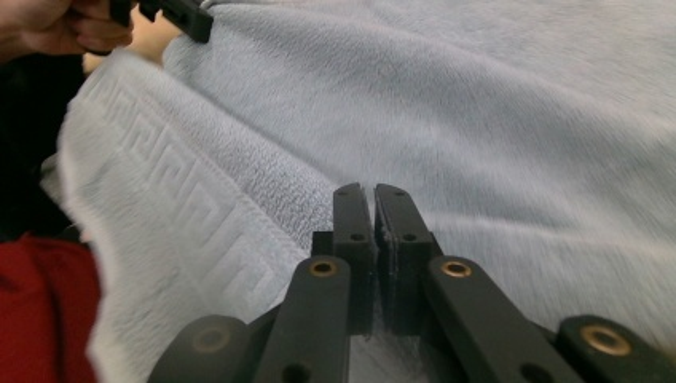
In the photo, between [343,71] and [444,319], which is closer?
[444,319]

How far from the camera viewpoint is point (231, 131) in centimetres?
21.4

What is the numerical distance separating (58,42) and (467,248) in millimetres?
359

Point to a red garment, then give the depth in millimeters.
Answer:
(39, 311), 221 millimeters

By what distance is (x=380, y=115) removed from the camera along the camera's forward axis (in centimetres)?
20.5

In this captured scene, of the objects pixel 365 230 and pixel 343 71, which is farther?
pixel 343 71

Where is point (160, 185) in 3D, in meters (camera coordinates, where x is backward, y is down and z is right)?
(-0.207, -0.004, -0.106)

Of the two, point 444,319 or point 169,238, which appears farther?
point 169,238

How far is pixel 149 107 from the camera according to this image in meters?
0.244

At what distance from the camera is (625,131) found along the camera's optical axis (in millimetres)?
144

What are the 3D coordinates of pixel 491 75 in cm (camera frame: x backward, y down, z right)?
(-18.7, -6.3, 8.4)

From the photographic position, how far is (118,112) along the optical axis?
0.252 meters

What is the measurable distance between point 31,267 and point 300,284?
11.40 inches

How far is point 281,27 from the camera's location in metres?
0.238

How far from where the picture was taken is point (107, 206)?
8.40 inches

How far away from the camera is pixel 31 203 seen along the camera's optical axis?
1.392ft

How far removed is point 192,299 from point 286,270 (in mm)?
53

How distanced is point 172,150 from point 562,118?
21.6 cm
